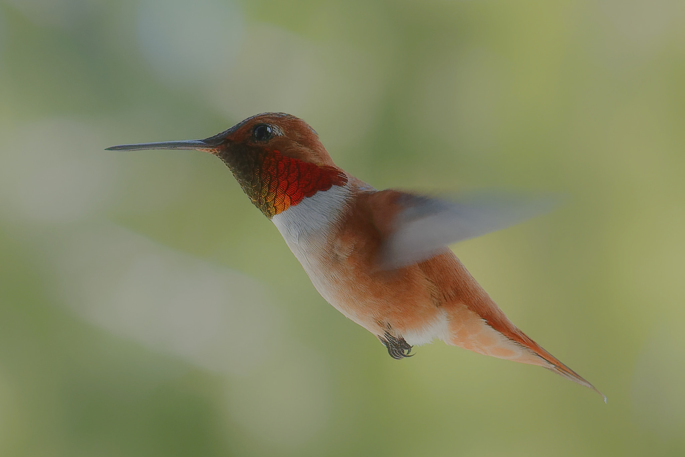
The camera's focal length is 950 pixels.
Pixel 272,180 and the hummingbird at 374,242 are 0.02m apart.
The camera is separated from pixel 272,180 by 0.14m.
Measured from the camera, the hummingbird at 374,242 is 0.14m away.
From the lens, pixel 346,199 is about 0.14m away.
